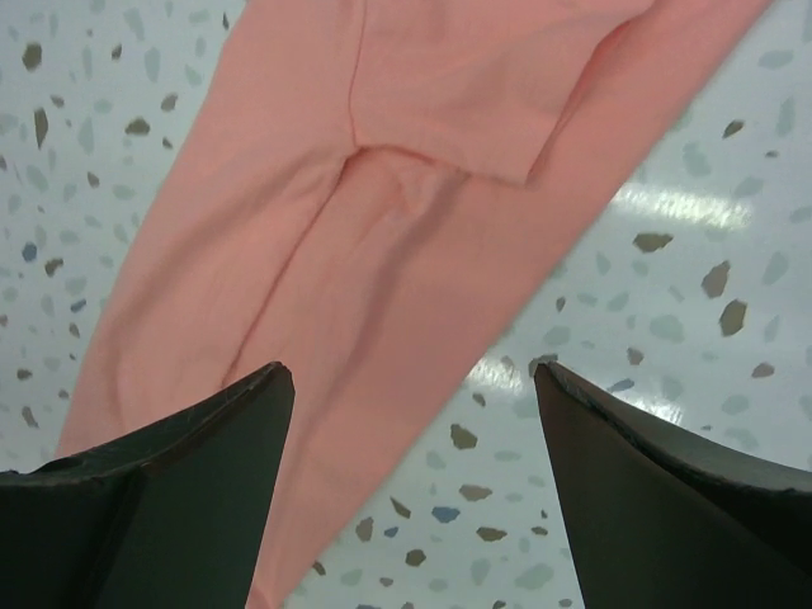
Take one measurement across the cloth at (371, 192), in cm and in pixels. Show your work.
True span ~ 23.7 cm
Edge pixels: (217, 68), (518, 311)
Apparent span = sqrt((518 - 217)**2 + (311 - 68)**2) = 387 px
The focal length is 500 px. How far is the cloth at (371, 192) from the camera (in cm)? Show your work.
Distance = focal length * true span / apparent span = 500 * 23.7 / 387 = 30.6 cm
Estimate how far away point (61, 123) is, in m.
0.338
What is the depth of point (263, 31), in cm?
29.4
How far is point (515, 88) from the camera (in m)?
0.271
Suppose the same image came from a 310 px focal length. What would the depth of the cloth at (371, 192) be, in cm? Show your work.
Distance = focal length * true span / apparent span = 310 * 23.7 / 387 = 19.0 cm
